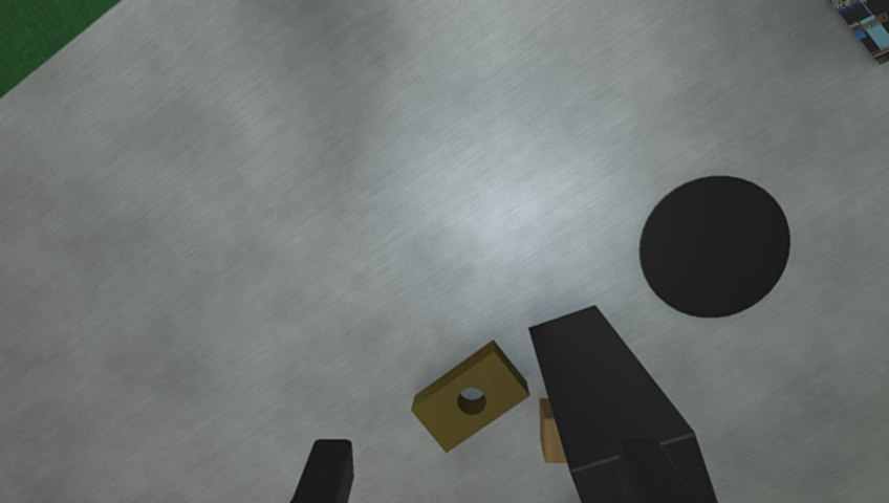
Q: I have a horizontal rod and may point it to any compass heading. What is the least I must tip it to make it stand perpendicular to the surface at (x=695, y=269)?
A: approx. 90°
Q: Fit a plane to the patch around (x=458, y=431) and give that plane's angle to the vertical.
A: approx. 90°
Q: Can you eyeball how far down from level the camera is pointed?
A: approx. 79°
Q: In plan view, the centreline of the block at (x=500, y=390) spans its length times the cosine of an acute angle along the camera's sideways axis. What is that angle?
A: approx. 38°
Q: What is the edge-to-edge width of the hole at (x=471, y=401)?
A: approx. 1.8 centimeters
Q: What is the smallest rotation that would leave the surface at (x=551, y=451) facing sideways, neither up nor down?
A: approx. 88°
